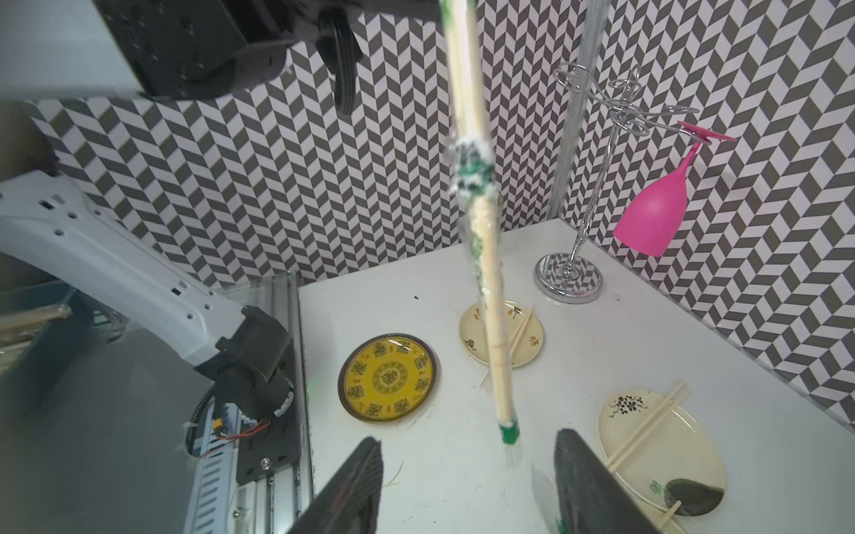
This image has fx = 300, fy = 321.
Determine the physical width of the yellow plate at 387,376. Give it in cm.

16.4

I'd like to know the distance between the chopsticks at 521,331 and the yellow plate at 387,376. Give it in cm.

25.3

